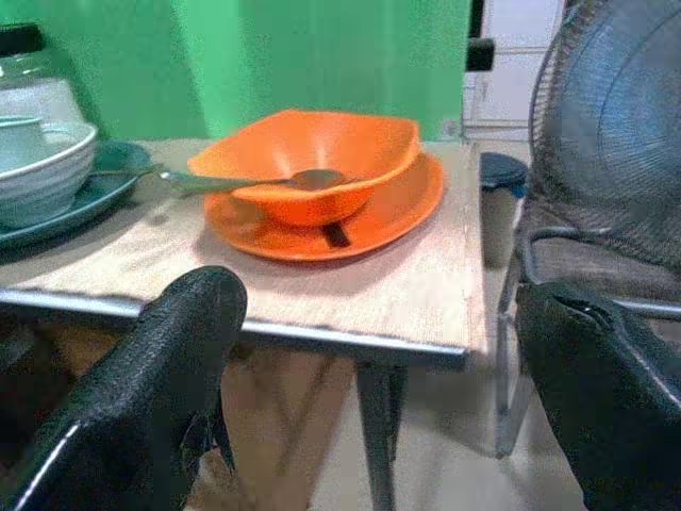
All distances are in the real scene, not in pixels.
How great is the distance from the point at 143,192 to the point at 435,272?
31.6 cm

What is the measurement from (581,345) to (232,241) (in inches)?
11.34

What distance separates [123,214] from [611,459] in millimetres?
425

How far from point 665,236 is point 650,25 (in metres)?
0.295

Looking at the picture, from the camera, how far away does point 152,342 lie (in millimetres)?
66

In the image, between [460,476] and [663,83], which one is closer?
[663,83]

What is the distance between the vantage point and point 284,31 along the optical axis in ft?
1.618

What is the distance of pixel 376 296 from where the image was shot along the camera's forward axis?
0.285m

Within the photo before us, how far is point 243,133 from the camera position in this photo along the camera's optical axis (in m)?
0.409

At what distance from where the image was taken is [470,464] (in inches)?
32.23

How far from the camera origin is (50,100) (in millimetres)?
541

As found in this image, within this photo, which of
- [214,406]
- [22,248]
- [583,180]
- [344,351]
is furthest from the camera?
[583,180]

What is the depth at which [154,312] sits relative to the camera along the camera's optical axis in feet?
0.241

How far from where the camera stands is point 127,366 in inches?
2.43

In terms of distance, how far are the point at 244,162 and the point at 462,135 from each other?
261mm

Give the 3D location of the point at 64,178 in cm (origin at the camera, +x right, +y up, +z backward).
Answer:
(-24.9, 7.0, -38.7)

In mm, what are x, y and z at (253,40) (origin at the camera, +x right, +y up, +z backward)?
(-105, 253, -508)

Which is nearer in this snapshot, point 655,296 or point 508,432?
point 655,296

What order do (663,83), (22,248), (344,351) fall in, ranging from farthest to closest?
(663,83), (22,248), (344,351)

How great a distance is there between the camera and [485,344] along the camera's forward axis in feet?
0.820

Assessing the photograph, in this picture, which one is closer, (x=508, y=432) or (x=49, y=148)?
(x=49, y=148)

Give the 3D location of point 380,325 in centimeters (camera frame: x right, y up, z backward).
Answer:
(2.3, -4.2, -26.4)
